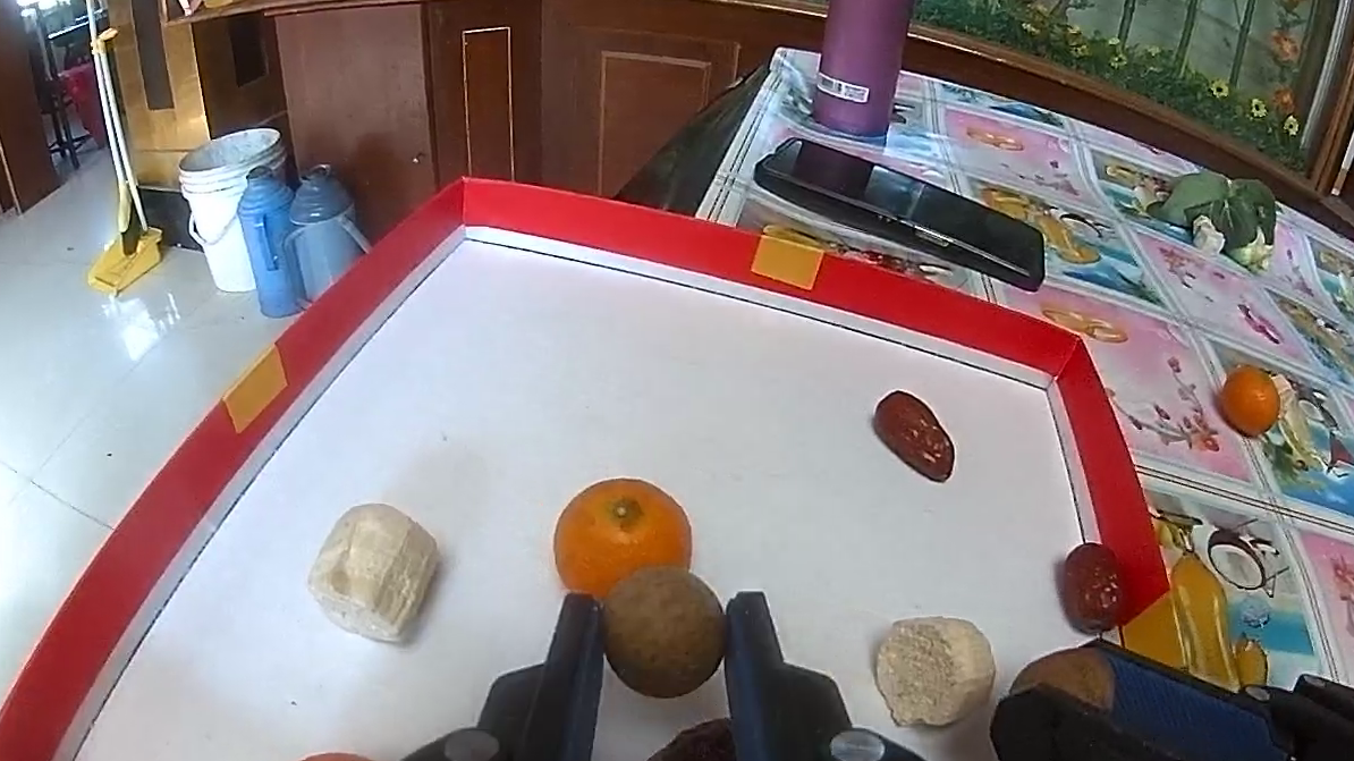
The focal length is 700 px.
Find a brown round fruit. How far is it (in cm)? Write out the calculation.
Position in the image: (662, 632)
Endpoints: (659, 567), (670, 699)
Span in the image = √((670 - 659)² + (699 - 567)²) = 132 px
Actual span ≈ 2.3 cm
Depth = focal length × actual span / span in the image = 700 × 2.3 / 132 = 12.2 cm
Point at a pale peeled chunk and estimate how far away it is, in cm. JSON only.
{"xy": [373, 573], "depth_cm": 13.7}
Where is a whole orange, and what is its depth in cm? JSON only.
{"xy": [623, 539], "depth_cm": 14.5}
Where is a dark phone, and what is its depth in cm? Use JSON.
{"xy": [898, 210], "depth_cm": 35.0}
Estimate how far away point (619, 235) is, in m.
0.265
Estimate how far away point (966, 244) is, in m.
0.332
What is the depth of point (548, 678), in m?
0.094
